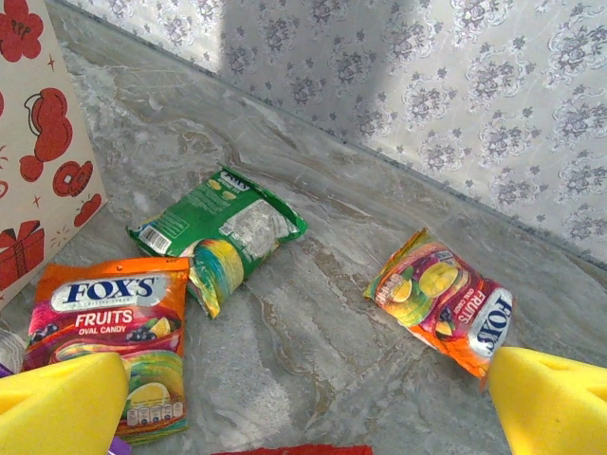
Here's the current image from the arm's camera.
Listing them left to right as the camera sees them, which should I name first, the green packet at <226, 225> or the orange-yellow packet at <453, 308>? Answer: the green packet
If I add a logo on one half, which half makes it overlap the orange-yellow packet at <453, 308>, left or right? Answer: right
